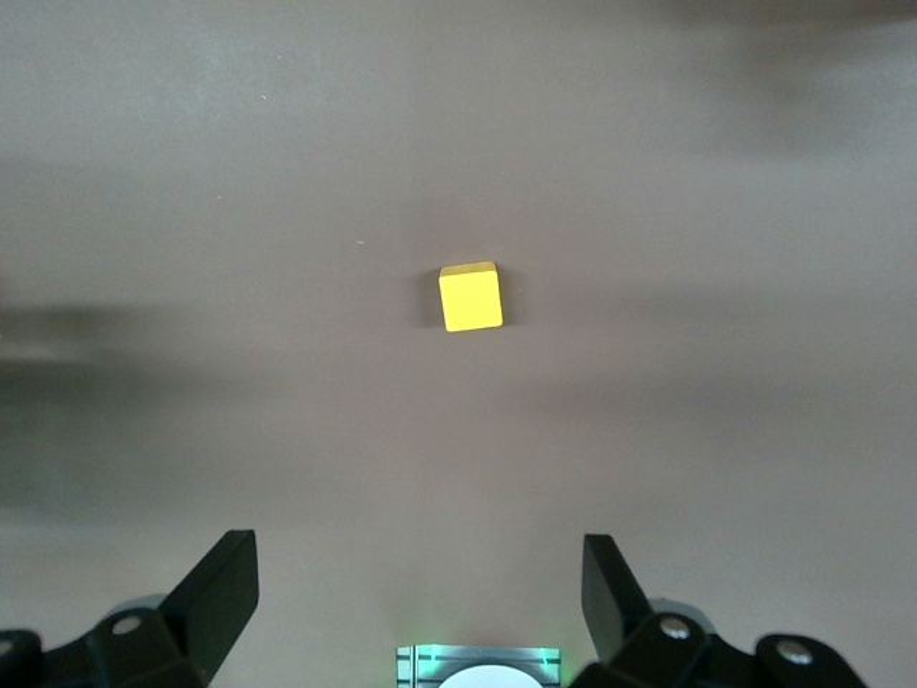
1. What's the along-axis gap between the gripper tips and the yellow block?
31.6 cm.
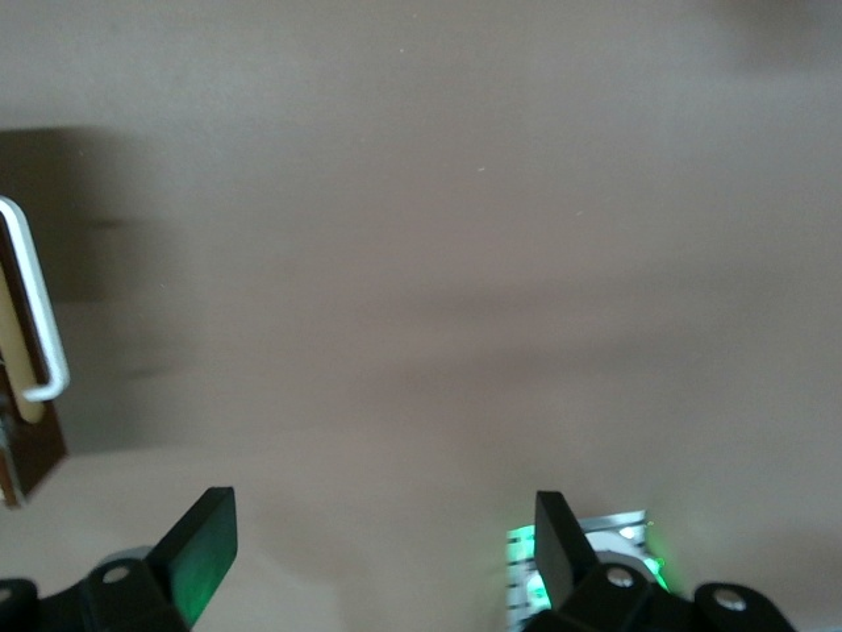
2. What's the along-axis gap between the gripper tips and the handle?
24.0 cm.
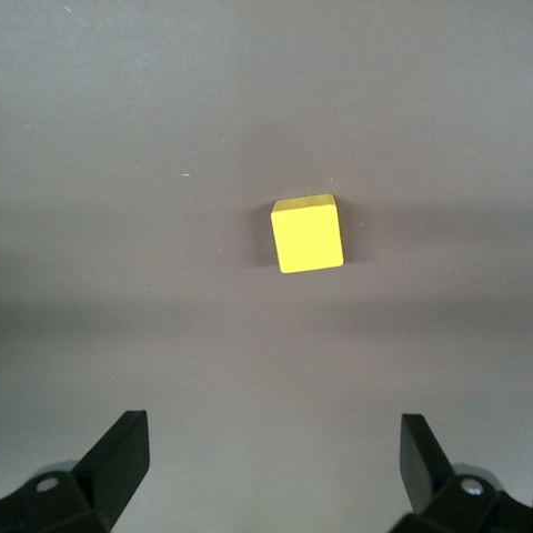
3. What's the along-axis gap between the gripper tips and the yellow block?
16.6 cm.
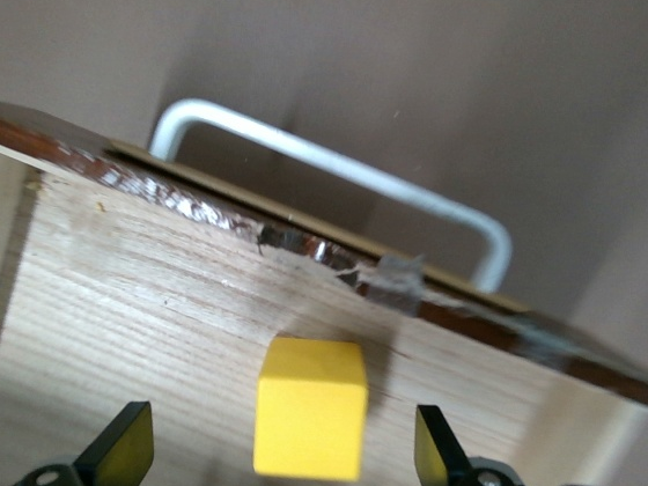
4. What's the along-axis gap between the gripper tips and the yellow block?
2.9 cm.
